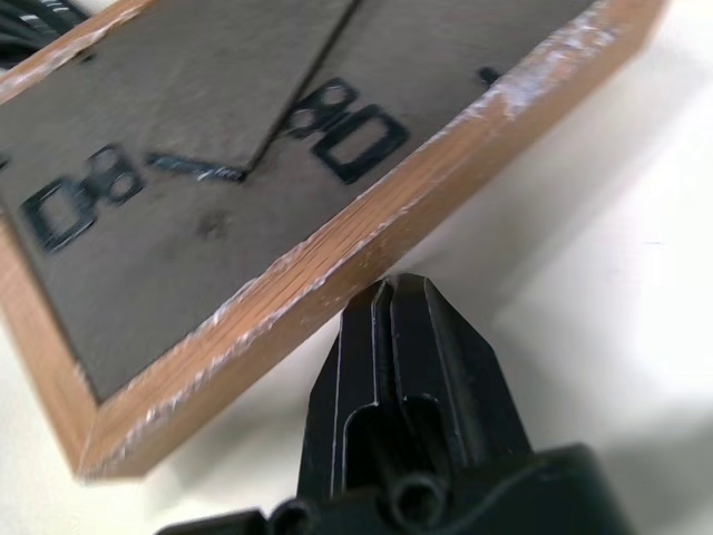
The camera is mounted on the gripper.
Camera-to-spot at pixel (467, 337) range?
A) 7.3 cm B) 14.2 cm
A

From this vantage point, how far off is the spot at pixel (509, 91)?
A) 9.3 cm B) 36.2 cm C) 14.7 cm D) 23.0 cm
A

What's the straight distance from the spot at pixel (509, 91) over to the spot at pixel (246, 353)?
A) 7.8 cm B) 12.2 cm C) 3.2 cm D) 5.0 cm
A

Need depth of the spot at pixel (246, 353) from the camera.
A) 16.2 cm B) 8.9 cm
B

